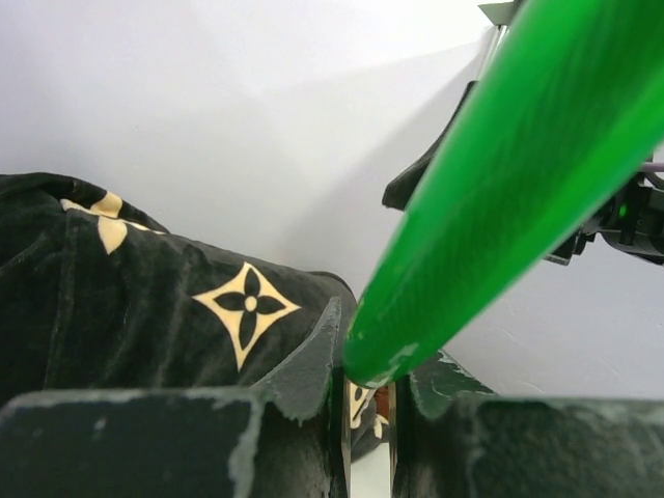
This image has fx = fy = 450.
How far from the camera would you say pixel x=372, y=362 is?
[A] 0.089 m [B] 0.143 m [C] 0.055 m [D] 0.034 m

[A] 0.089 m

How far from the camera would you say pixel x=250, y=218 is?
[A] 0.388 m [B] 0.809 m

[B] 0.809 m

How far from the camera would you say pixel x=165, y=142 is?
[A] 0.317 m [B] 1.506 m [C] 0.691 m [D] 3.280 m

[C] 0.691 m

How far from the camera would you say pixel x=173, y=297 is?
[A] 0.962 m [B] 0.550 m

[B] 0.550 m

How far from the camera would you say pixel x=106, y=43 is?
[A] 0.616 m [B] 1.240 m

[A] 0.616 m

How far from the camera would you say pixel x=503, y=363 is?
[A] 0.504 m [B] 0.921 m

[B] 0.921 m

